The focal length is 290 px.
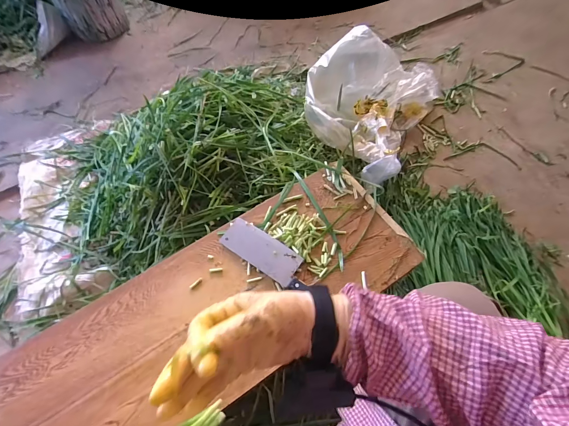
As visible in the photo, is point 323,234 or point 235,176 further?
point 235,176

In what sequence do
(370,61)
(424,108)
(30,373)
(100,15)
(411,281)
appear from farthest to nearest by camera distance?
(100,15)
(424,108)
(370,61)
(411,281)
(30,373)

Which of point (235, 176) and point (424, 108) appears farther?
point (424, 108)

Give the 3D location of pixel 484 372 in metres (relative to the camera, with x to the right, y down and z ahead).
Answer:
(0.171, 0.136, 0.251)

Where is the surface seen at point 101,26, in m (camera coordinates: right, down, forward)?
(-0.878, -0.898, 1.409)

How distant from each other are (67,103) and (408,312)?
1519 millimetres

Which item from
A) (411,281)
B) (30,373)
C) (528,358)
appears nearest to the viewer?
(528,358)

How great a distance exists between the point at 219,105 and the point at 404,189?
0.644 m

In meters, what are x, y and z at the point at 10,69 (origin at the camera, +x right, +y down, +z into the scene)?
(-1.265, -0.662, 1.350)

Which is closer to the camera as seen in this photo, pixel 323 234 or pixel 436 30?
pixel 323 234

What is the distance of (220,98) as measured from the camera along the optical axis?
808 millimetres

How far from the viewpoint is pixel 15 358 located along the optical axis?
21.29 inches

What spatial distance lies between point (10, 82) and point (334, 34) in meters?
1.515

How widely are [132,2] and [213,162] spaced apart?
5.057 feet

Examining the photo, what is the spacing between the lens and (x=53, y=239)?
36.30 inches

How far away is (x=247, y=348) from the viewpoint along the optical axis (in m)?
0.282

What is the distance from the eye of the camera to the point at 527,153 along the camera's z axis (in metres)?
1.089

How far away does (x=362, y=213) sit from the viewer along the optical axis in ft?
2.141

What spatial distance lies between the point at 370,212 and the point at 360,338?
414mm

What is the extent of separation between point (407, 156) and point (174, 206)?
2.630 feet

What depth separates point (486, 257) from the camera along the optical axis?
0.736m

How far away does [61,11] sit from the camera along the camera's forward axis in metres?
1.339

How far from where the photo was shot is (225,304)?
0.274 meters
